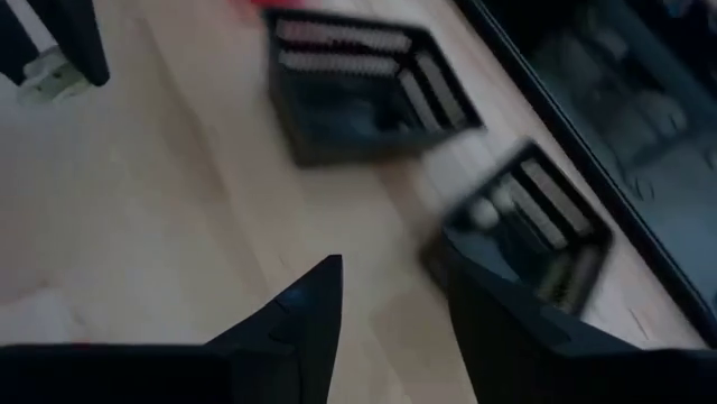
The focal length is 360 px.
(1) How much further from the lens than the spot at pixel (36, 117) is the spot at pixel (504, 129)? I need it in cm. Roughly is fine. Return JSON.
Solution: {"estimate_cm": 20}
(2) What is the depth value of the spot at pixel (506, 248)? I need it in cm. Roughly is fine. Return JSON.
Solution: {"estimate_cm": 31}
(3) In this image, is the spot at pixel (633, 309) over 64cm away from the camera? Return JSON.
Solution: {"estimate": false}
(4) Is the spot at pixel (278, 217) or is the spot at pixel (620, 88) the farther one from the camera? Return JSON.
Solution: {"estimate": "spot at pixel (620, 88)"}
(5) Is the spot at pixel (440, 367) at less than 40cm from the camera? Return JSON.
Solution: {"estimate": true}
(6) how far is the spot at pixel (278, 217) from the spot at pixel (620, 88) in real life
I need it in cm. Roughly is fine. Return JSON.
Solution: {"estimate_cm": 308}
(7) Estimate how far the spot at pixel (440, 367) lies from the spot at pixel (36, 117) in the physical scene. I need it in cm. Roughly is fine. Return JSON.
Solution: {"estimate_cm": 28}
